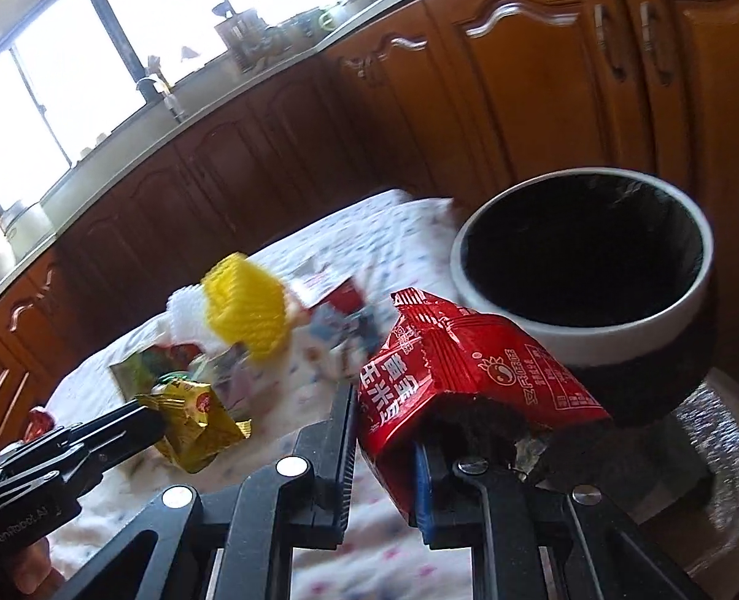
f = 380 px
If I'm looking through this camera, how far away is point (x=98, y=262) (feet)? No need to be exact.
4
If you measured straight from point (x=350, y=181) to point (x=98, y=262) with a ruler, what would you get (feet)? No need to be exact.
4
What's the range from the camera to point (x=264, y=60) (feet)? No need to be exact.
5
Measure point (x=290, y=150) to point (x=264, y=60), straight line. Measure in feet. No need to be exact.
2
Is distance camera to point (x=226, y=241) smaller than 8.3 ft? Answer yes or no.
Yes.
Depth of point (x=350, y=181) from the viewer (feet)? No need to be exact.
5
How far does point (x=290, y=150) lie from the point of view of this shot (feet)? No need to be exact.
5
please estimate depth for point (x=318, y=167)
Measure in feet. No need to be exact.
5
